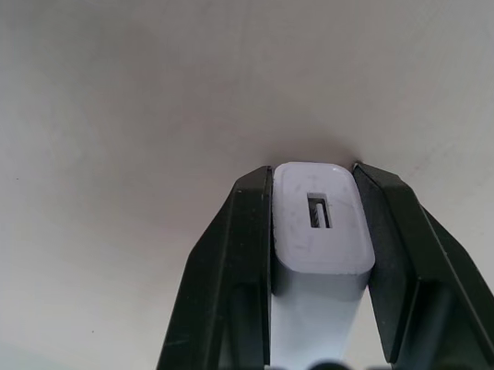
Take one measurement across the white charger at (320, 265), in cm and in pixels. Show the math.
Real size ≈ 2.0 cm
Edge pixels: (276, 265), (373, 266)
Size in the image = √((373 - 276)² + (266 - 265)²) = 97 px
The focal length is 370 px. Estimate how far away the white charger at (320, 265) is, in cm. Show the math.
Distance = focal length × real size / size in the image = 370 × 2.0 / 97 = 7.6 cm
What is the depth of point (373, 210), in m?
0.08
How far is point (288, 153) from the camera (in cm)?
10.0
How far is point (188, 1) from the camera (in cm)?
7.9
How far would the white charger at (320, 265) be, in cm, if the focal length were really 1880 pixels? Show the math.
Distance = focal length × real size / size in the image = 1880 × 2.0 / 97 = 38.8 cm
